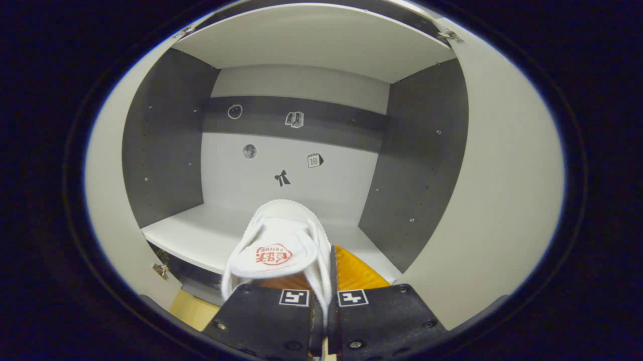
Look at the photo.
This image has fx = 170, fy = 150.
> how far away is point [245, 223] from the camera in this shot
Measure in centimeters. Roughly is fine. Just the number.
34
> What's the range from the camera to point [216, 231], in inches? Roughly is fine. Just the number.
11
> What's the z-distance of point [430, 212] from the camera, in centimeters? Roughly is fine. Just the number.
18
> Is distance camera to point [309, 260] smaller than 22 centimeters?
Yes
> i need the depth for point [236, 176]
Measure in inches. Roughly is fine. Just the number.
15
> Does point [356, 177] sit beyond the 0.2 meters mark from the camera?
Yes
